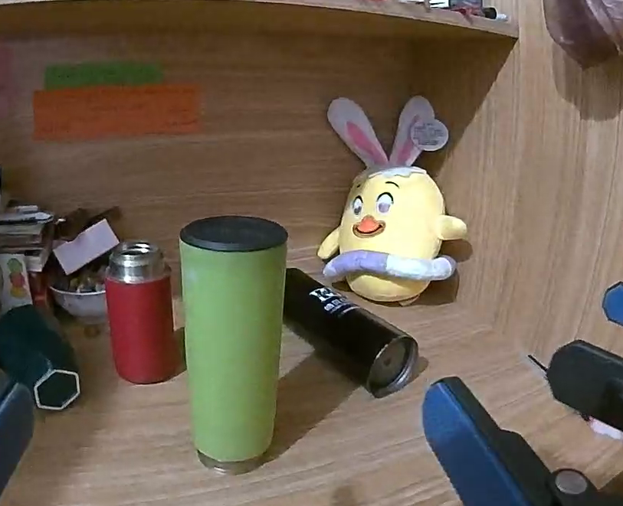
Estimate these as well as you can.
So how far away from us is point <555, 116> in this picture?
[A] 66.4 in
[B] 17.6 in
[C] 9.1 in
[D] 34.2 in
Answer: [B] 17.6 in
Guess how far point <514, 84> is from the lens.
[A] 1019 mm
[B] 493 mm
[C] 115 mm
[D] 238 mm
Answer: [B] 493 mm
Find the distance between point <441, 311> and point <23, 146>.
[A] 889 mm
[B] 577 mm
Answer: [B] 577 mm
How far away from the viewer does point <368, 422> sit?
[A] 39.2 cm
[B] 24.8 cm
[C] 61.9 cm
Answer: [A] 39.2 cm
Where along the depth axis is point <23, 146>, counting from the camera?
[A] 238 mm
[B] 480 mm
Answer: [B] 480 mm
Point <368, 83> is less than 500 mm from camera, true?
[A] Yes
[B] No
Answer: [B] No
